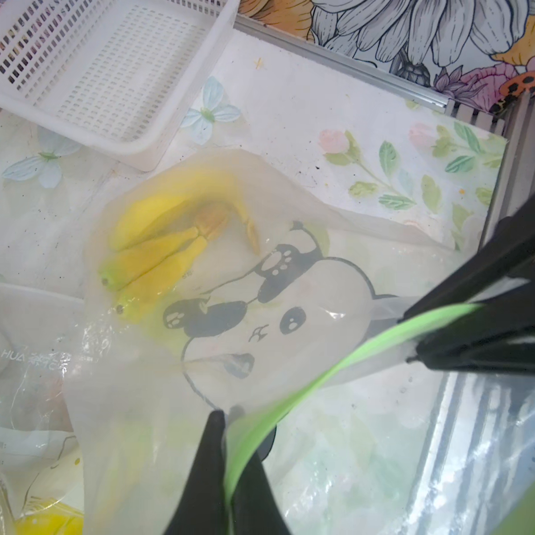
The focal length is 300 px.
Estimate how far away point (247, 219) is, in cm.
40.1
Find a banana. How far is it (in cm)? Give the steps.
Location: (142, 257)
Opposite edges: (101, 282), (180, 231)
Apparent size = sqrt((180 - 101)**2 + (282 - 231)**2) = 94 px
True size ~ 11.3 cm
Depth = focal length * true size / apparent size = 300 * 11.3 / 94 = 36.1 cm
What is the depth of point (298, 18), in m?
0.535
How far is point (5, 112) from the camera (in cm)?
46.7
